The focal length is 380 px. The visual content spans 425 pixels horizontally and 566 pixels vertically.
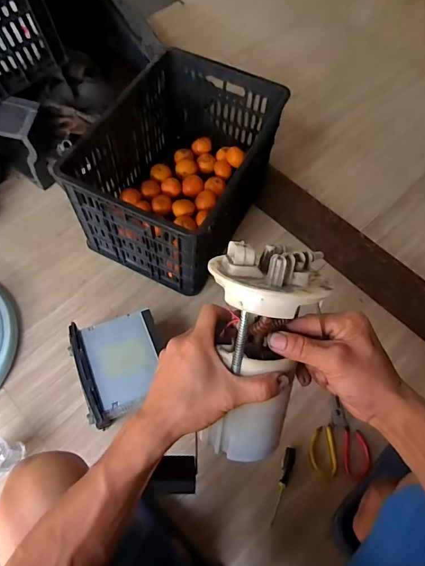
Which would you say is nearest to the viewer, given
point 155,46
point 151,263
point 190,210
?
point 151,263

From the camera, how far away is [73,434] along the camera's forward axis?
2.515ft

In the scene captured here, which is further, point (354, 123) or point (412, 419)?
point (354, 123)

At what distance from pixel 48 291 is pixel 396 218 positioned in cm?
93.5

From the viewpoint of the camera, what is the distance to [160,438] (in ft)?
1.096

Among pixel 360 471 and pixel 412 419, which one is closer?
pixel 412 419

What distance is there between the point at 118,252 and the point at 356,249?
2.043ft

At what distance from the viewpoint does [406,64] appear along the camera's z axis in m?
1.354

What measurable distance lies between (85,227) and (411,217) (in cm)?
85.8

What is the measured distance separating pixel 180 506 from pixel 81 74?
3.362ft

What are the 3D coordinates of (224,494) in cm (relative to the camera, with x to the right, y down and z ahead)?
(2.4, 42.3, 75.3)

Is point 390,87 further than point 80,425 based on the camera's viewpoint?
Yes

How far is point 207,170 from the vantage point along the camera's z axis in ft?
3.559

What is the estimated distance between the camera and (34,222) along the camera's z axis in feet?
3.329

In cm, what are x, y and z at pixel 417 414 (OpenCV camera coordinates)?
(17.7, 11.4, 33.4)

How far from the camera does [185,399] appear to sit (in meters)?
0.344

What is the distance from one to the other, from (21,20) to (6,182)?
430 millimetres

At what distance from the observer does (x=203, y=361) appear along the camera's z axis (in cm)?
35.8

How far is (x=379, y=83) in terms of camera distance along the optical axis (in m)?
1.336

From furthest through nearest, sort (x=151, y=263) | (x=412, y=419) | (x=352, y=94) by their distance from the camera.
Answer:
(x=352, y=94), (x=151, y=263), (x=412, y=419)

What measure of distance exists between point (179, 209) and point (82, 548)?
2.666ft

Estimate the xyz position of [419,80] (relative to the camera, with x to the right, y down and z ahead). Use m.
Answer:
(0.693, -0.682, 1.318)

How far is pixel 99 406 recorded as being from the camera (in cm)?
70.2
